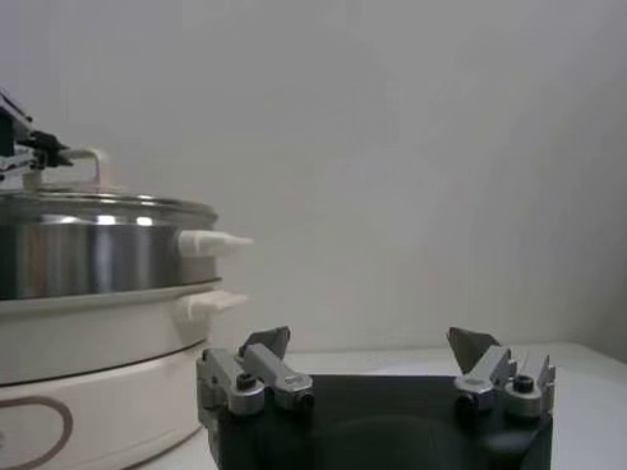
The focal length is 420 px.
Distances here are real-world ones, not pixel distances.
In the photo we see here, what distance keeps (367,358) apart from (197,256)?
388mm

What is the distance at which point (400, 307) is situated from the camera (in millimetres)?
729

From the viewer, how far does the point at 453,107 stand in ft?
2.386

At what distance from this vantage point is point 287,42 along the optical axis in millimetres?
760

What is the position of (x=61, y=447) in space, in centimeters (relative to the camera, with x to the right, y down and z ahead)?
(-17.4, 14.8, 30.5)

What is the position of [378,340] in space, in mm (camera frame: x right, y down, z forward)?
(116, 186, 729)

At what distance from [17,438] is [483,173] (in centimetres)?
70.1

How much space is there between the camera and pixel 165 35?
0.787 meters

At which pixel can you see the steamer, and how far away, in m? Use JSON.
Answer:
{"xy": [65, 332], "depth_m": 0.314}

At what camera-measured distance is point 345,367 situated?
0.633 m

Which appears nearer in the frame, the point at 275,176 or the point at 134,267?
the point at 134,267

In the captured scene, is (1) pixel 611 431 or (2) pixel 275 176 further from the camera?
(2) pixel 275 176

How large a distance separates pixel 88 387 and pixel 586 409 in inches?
17.51

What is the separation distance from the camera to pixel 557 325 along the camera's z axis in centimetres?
70.2

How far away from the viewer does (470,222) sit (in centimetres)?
72.2

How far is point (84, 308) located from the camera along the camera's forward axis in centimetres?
32.1

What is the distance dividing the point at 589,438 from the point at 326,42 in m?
0.700
